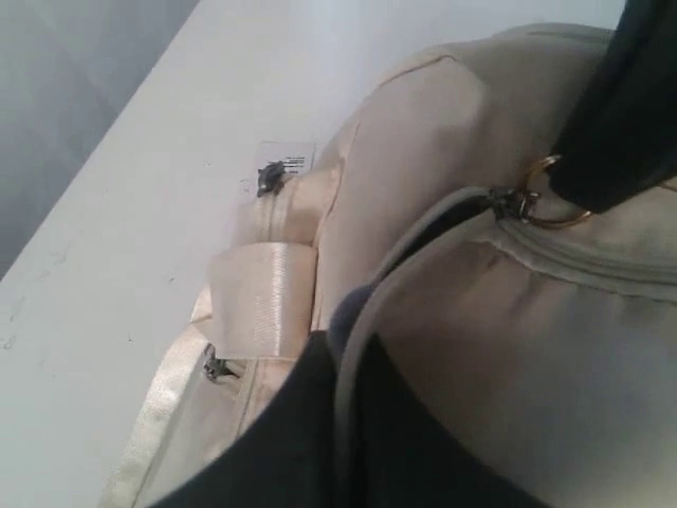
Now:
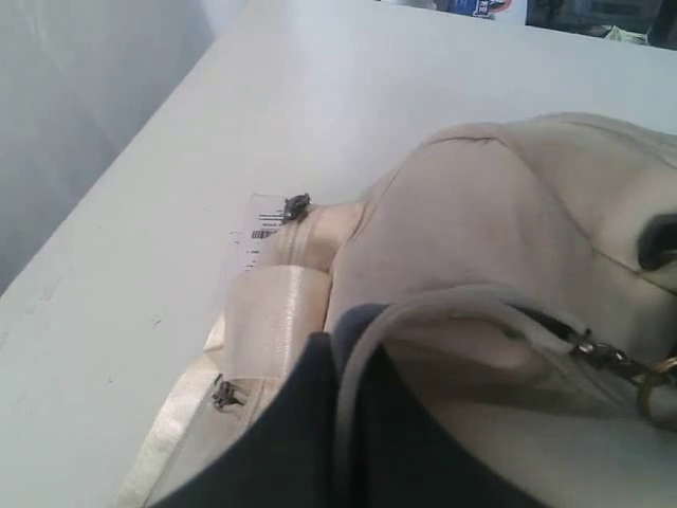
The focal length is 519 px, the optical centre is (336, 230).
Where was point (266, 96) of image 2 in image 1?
[264, 39]
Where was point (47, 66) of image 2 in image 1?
[32, 21]
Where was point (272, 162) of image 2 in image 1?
[275, 108]
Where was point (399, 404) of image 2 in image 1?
on the gripper
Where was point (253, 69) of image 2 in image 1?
[249, 11]
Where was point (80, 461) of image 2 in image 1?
[106, 419]
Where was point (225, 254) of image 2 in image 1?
[234, 206]
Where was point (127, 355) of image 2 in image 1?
[144, 313]
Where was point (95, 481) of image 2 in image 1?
[122, 437]
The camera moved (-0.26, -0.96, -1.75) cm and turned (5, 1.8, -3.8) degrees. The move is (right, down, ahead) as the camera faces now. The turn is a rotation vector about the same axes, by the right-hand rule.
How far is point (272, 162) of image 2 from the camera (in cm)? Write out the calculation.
In image 1: (275, 108)
Lens distortion: small
Without the rotation = (275, 108) rotated by (-5, -1.8, 3.8) degrees = (266, 150)
Parallax in y = 150 - 162 = -12 px
Pixels from centre = 150 - 230 = -80 px
Depth = (focal length * move down - pixels from centre * move ahead) / parallax = (519 * (-0.96) - (-80) * (-1.75)) / (-12) = (-498.24 - 140) / (-12) = -638.24 / (-12) = 53.2 cm
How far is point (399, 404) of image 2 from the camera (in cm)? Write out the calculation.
In image 1: it moves with the camera, so can't triangulate
Estimated depth: about 8.5 cm
